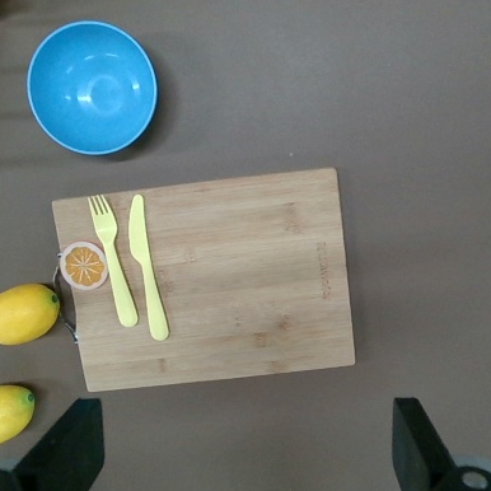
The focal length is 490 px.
Which would be more likely to stick out past the edges of a small coaster if placed on it, the wooden cutting board @ (248, 256) or the orange @ (82, 262)?
A. the wooden cutting board
B. the orange
=> A
Centered and lined up on top of the wooden cutting board @ (248, 256), would the orange @ (82, 262) extend past both ends of it?
A. no
B. yes
=> A
